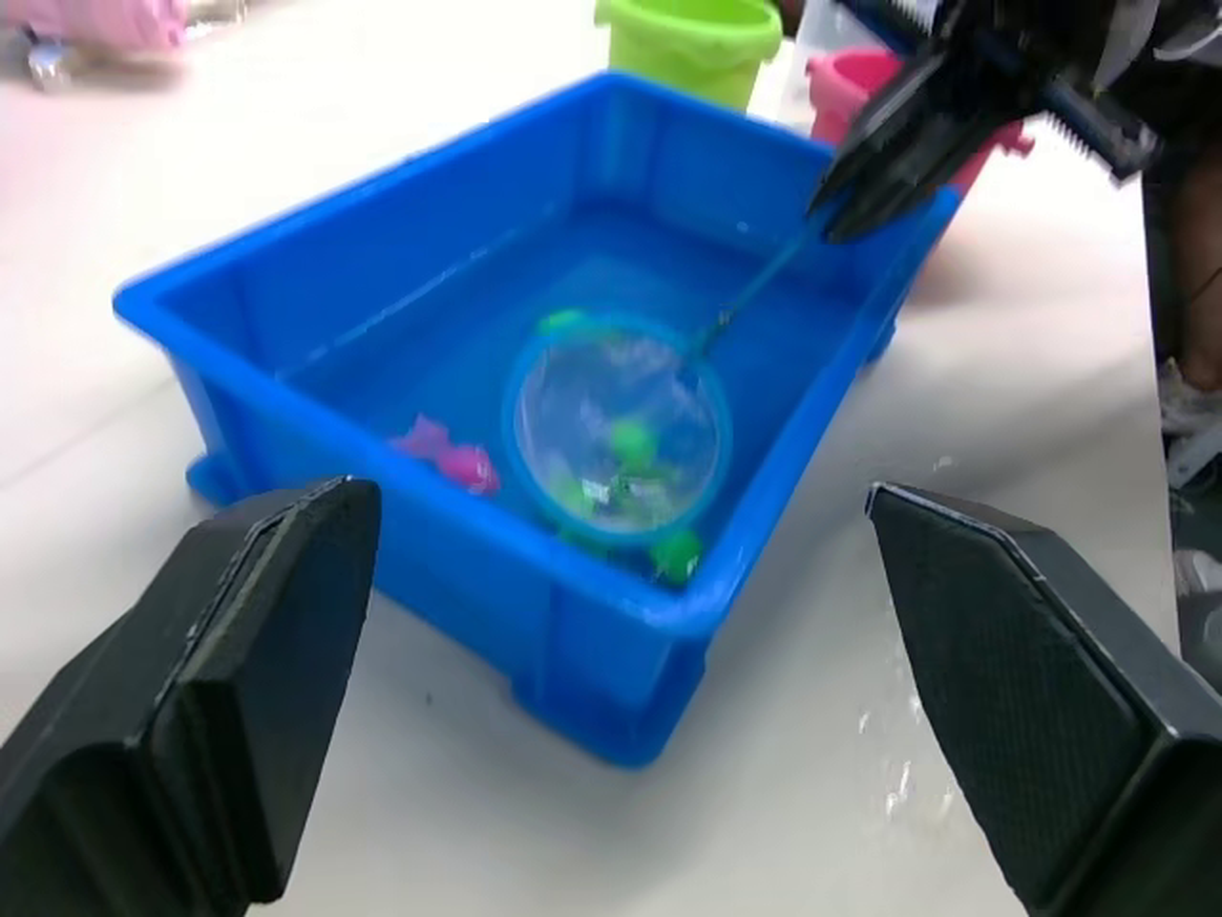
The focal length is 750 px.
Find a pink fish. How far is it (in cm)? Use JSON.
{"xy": [464, 463], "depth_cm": 26.3}
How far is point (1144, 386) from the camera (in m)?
0.412
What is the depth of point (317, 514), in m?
0.077
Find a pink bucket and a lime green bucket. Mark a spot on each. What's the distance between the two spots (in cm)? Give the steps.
Pink bucket: pixel (846, 77), depth ≈ 46.1 cm
Lime green bucket: pixel (707, 48), depth ≈ 42.6 cm
Offset across the image ≈ 9.3 cm
Depth offset = 46.1 - 42.6 = 3.5 cm
Straight-line distance = sqrt(offset across the image^2 + depth offset^2) = sqrt(9.3^2 + 3.5^2) = 9.9 cm
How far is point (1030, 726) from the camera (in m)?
0.067
